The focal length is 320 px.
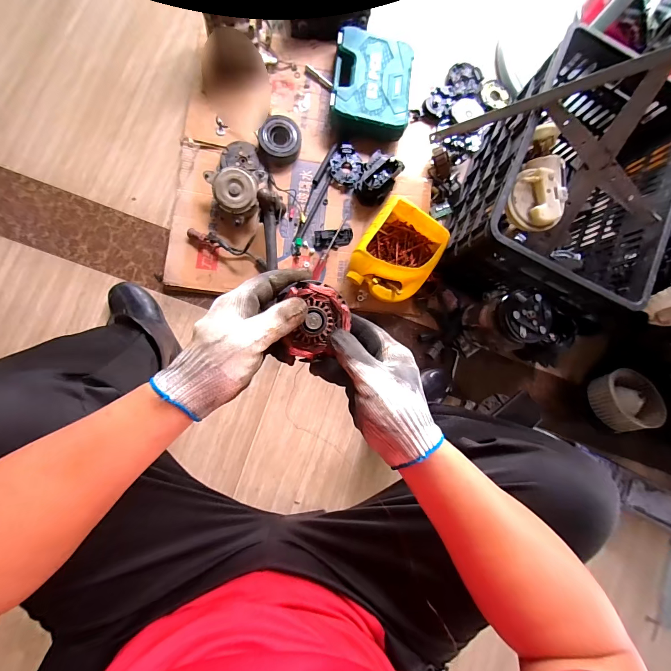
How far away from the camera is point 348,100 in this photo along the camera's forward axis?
2.514ft

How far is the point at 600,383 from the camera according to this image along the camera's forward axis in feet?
2.585

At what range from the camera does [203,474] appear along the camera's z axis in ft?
2.406

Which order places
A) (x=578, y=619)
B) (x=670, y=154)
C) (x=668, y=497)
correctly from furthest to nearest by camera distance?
(x=668, y=497)
(x=670, y=154)
(x=578, y=619)

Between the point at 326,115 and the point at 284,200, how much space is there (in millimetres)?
263

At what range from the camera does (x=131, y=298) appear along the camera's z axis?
705mm

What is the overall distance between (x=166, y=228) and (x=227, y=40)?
1.527 feet

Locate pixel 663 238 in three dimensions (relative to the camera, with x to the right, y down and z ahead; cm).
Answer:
(63.2, -18.7, 60.7)

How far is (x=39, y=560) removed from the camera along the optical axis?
0.227 m

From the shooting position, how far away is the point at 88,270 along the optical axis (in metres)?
0.745

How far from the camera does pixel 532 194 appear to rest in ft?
1.987

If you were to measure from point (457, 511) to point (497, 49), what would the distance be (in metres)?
1.244

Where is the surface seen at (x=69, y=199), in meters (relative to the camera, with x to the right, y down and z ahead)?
(-0.641, -0.327, 0.759)

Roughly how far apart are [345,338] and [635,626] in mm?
1333

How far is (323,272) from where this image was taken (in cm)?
78.9

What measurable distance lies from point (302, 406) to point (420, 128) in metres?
0.807

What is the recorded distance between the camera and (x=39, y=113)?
0.804 m

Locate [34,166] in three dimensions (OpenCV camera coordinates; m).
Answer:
(-0.734, -0.411, 0.767)

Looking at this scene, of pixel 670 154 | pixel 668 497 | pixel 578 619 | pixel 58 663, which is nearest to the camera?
pixel 578 619

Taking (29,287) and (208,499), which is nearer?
(208,499)

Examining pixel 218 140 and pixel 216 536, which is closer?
pixel 216 536

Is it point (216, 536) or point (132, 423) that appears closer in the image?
point (132, 423)

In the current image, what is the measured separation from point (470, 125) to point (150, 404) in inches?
31.40
